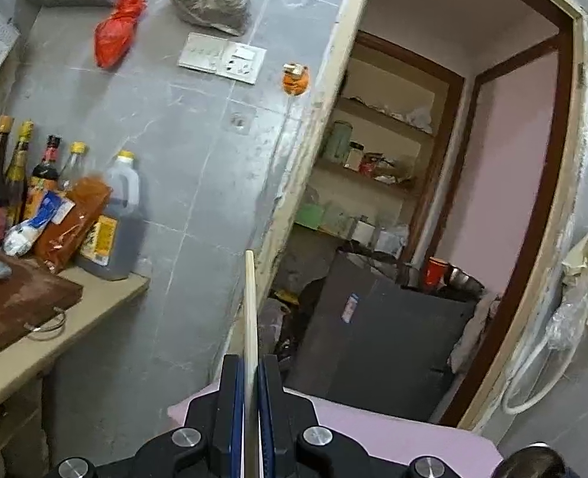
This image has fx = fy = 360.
Point <419, 425> vs point <512, 49>: is the first one nearer the camera? Yes.
Can you tell how far point <536, 122> is from the camera, in cm? 119.4
how far is it point <110, 412> to point <324, 355>
Use cm. 80.9
Can you tell me whether point <324, 355> or point <110, 412> is closer to the camera? point <110, 412>
How far does point <104, 282> lie from the point of view of this shot, in cm? 62.8
Estimate, in the real 3D scene, the distance from point <536, 122> to point <419, 425>. Use cm. 131.2
